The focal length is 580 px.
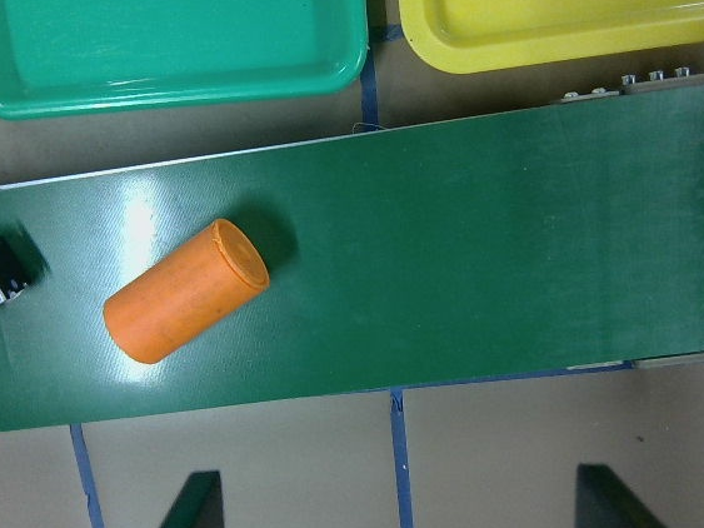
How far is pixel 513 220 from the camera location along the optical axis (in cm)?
32.3

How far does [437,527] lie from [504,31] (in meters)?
0.357

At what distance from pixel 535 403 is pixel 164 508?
0.294 meters

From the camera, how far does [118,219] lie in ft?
1.089

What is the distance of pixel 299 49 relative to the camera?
0.372 meters

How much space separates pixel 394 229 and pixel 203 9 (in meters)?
0.189

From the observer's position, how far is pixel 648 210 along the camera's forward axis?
12.58 inches

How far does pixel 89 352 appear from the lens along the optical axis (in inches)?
13.75

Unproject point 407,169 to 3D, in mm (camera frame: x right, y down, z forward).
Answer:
(30, -52, 320)

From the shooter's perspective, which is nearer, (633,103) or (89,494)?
(633,103)

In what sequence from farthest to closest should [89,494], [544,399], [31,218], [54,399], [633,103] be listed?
[89,494] > [544,399] > [54,399] > [31,218] > [633,103]

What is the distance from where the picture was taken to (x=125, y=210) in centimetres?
33.1

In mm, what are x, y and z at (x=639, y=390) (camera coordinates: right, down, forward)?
(206, 91, 414)

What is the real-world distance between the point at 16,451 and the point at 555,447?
40.7 cm

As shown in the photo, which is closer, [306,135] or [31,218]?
[31,218]

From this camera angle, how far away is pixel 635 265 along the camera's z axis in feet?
1.069

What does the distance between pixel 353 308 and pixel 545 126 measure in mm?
145

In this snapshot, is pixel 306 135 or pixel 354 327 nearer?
pixel 354 327

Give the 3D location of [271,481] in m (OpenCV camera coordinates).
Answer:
(-0.061, 0.165, 0.440)

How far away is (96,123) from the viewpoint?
38.8cm

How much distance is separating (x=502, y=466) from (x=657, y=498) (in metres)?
0.120

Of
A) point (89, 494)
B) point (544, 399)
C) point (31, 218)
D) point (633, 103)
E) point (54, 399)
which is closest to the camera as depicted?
point (633, 103)

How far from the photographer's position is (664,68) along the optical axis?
14.49 inches
